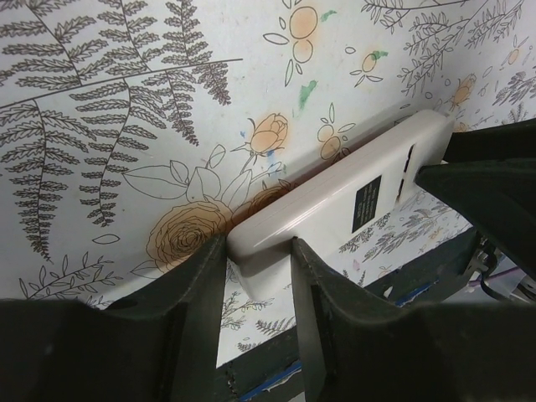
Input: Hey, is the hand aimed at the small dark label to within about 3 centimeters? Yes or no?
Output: No.
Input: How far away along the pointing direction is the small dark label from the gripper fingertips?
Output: 2.5 centimeters.
